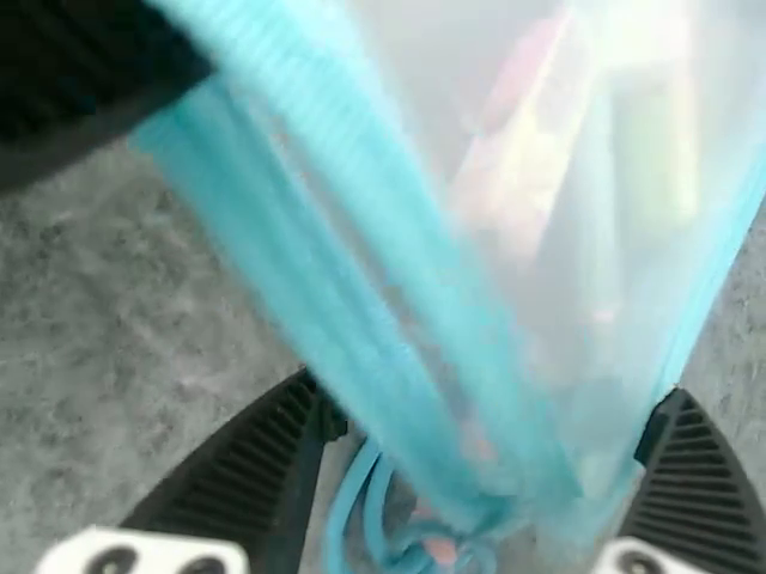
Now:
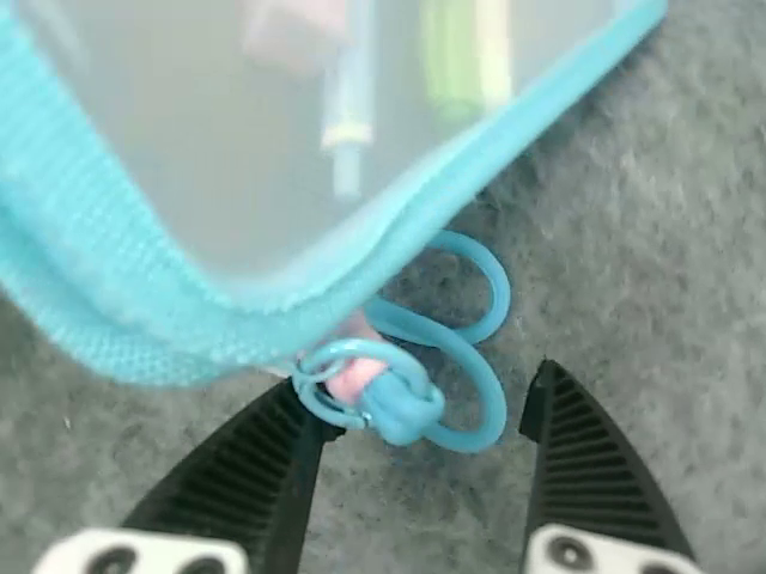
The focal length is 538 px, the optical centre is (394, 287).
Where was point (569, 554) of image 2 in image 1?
on the gripper
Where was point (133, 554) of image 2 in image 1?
on the gripper
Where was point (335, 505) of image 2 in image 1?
out of view
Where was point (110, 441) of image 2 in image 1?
[37, 475]
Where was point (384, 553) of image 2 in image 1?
out of view
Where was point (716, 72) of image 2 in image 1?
[733, 295]
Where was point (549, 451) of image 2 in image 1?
on the gripper
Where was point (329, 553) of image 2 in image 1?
out of view
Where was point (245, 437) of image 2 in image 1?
on the gripper
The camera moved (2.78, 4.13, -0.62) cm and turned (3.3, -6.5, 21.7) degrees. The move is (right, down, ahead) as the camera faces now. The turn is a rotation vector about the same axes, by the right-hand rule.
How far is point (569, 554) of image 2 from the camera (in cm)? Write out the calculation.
In image 1: it moves with the camera, so can't triangulate
Depth by eye ≈ 7.5 cm
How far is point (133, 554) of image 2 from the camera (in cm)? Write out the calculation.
In image 1: it moves with the camera, so can't triangulate
Depth by eye ≈ 7.1 cm
